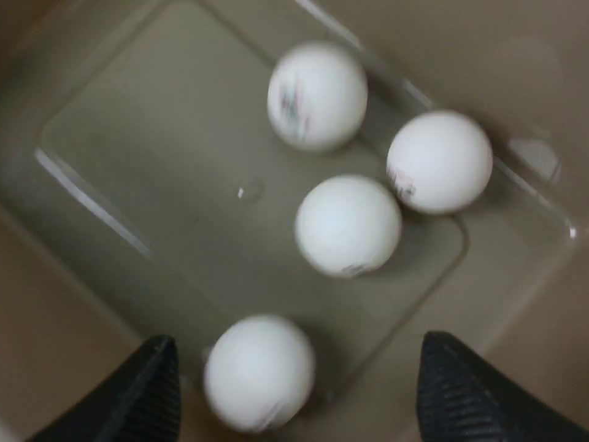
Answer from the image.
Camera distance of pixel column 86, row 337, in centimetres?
approx. 21.0 centimetres
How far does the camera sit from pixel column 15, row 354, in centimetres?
approx. 17.2 centimetres
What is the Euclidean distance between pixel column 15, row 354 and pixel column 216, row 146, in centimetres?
approx. 11.8 centimetres
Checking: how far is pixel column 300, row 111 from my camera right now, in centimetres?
approx. 21.4 centimetres
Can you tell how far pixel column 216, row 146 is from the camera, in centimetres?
approx. 24.6 centimetres
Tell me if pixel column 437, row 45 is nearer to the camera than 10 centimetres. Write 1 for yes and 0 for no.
0
